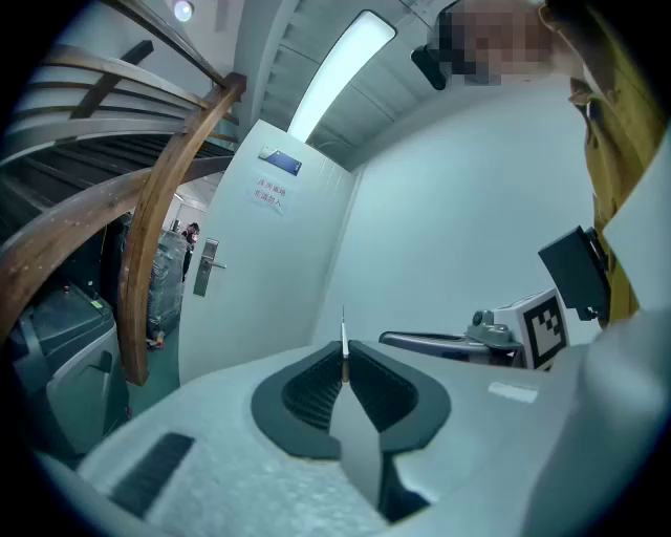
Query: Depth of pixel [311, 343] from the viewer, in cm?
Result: 113.3 cm.
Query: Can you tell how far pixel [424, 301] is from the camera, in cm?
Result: Roughly 56.2 cm.
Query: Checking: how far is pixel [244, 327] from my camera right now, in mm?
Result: About 897 mm from the camera.
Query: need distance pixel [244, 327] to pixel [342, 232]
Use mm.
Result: I get 946 mm.
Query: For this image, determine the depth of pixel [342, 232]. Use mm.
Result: 1168 mm, roughly.
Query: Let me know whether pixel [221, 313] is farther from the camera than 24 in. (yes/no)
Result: Yes.
